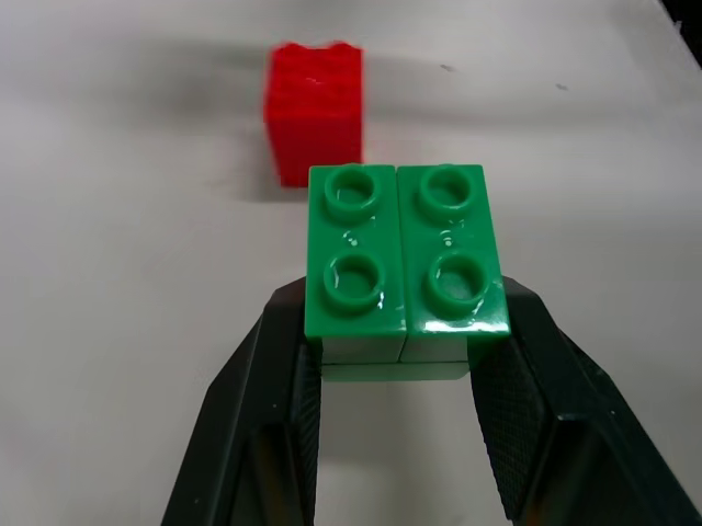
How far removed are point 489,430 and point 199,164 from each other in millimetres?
130

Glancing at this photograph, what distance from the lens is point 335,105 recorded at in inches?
4.99

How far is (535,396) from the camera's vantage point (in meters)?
0.061

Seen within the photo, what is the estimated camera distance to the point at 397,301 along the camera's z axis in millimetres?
71

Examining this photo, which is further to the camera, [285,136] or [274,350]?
[285,136]

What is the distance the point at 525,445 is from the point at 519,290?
2.8cm

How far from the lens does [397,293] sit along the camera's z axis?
7.2 cm

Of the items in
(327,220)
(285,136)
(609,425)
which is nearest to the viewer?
(609,425)

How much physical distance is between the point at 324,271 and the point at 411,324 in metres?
0.017

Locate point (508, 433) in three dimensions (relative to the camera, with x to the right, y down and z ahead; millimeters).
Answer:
(26, 28, 70)

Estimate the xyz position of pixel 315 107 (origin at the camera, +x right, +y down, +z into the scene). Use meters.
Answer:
(-0.010, -0.046, 0.127)

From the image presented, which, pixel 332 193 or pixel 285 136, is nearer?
pixel 332 193

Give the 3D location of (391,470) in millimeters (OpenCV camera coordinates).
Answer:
(9, 44, 92)

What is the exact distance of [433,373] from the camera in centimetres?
8.9

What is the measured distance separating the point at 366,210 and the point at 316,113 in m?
0.061

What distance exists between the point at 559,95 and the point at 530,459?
17.6 centimetres

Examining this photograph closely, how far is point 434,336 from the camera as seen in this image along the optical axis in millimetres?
70

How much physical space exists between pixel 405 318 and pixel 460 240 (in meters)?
0.019

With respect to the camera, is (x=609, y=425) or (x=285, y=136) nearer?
(x=609, y=425)

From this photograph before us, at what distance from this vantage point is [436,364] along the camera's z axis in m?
0.084

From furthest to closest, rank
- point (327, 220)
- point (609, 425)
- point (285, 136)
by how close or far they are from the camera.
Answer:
1. point (285, 136)
2. point (327, 220)
3. point (609, 425)

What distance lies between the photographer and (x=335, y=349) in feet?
0.248

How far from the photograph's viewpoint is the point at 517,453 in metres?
0.067
